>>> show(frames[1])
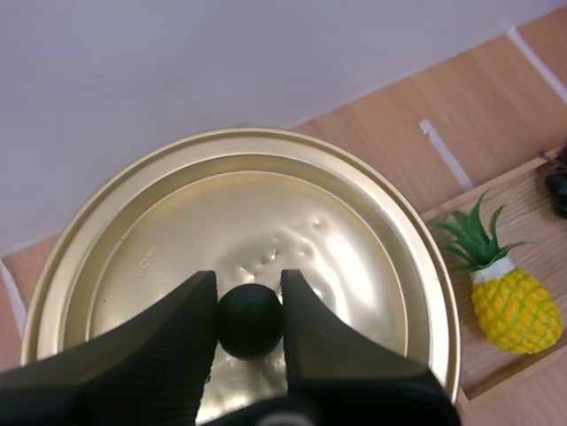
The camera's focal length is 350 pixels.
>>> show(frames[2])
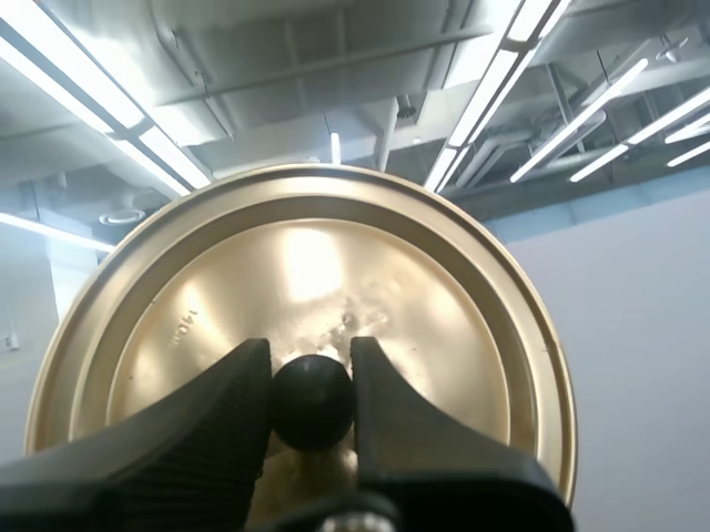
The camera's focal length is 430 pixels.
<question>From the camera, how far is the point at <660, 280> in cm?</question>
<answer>Roughly 48.2 centimetres</answer>
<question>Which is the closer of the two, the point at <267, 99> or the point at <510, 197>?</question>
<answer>The point at <267, 99></answer>
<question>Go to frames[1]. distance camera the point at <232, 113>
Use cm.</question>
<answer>Roughly 31.4 centimetres</answer>
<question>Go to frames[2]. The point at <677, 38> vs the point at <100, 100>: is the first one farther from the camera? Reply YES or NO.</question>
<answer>YES</answer>
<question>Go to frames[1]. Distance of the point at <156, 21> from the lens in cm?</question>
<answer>Roughly 21.4 centimetres</answer>
